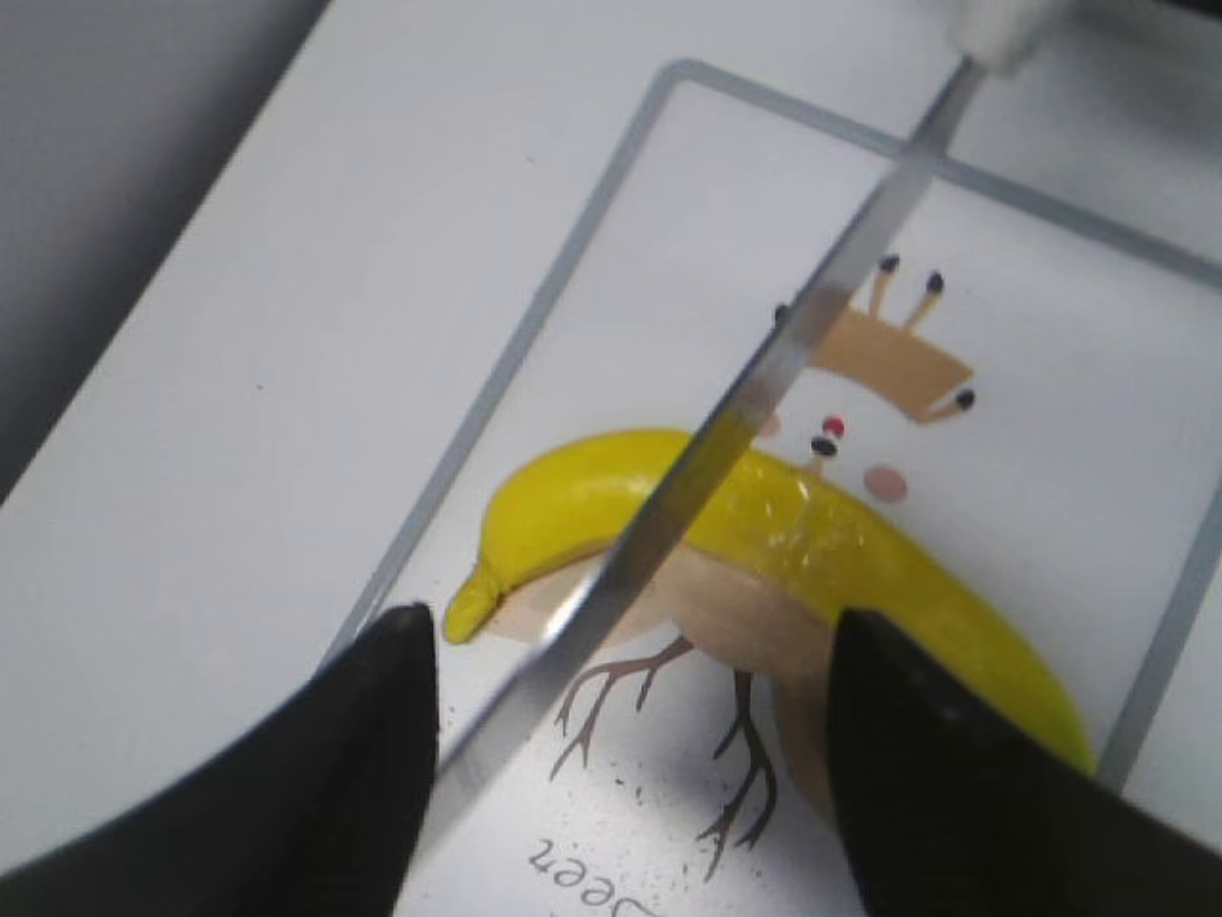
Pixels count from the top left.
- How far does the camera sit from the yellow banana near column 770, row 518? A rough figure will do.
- The photo places the yellow banana near column 770, row 518 at a depth of 11 inches.
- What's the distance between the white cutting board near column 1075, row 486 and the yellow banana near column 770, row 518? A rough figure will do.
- The distance separating the white cutting board near column 1075, row 486 and the yellow banana near column 770, row 518 is roughly 4 inches.
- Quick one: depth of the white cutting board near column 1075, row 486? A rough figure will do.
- The scene depth at the white cutting board near column 1075, row 486 is 11 inches.
